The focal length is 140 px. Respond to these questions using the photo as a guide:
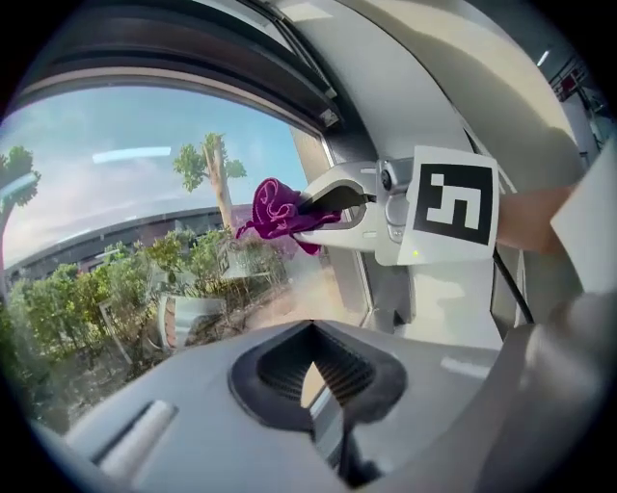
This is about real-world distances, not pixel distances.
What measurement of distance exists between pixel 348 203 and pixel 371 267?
277mm

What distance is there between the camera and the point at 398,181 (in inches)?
4.01

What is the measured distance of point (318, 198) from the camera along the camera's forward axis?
16.3 cm

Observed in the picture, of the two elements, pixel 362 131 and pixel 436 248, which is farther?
pixel 362 131

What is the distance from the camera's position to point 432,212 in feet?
0.27

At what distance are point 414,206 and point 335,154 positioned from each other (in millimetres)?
356

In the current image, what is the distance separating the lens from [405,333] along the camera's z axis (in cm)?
33.2

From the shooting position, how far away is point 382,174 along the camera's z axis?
118mm

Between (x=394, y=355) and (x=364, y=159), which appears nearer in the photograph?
(x=394, y=355)

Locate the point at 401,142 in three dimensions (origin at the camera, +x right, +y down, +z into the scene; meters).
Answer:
(0.230, -0.272, 0.294)

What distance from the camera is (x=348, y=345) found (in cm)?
7.1

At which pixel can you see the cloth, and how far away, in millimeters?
(273,208), 147 millimeters

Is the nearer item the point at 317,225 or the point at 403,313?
the point at 317,225

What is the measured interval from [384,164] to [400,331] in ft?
1.41

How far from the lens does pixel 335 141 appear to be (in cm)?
35.3

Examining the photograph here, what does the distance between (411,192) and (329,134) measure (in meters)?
0.39

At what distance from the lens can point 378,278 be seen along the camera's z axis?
15.64 inches

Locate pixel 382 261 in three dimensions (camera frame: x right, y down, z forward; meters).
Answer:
(0.068, 0.013, 0.134)
